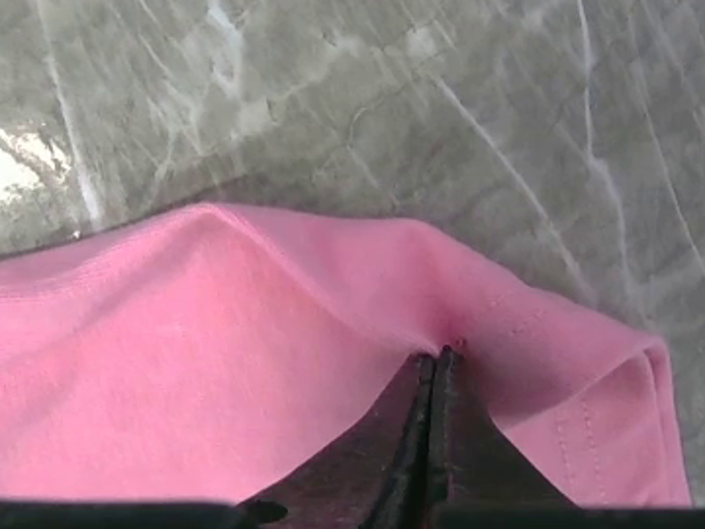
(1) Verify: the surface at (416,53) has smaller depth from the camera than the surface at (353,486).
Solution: no
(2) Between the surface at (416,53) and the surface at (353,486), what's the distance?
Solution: 0.086m
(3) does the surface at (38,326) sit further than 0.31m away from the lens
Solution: no
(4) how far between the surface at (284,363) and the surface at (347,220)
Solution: 0.034m
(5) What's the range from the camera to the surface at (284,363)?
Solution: 0.161m
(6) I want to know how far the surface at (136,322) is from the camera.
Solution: 0.154m
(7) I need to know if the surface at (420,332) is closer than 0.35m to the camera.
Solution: yes
